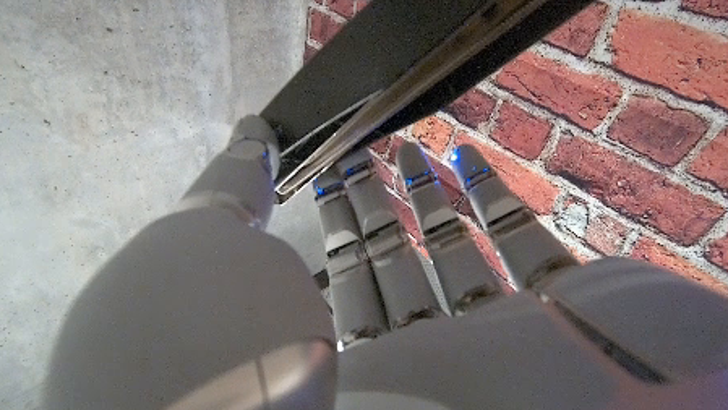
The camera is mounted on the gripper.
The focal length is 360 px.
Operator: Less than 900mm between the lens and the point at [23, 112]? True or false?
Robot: True
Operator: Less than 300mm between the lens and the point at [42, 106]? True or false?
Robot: False
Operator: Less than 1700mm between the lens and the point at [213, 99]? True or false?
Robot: True
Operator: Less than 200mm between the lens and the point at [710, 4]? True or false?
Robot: False
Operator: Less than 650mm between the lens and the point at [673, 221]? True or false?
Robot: True
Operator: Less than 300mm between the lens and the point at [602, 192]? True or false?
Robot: False
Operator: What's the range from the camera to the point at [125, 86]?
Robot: Approximately 705mm
